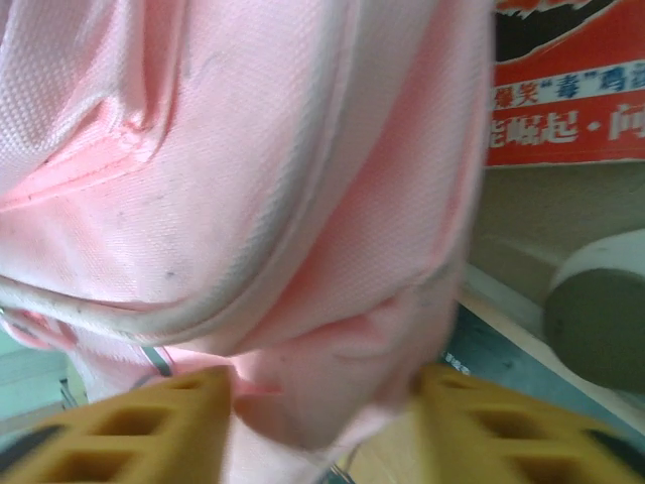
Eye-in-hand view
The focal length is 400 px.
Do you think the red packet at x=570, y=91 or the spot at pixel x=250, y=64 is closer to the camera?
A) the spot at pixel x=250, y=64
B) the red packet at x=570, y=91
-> A
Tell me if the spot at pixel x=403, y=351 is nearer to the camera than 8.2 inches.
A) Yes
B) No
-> A
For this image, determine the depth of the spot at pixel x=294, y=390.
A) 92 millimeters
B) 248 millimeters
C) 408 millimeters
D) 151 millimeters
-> A
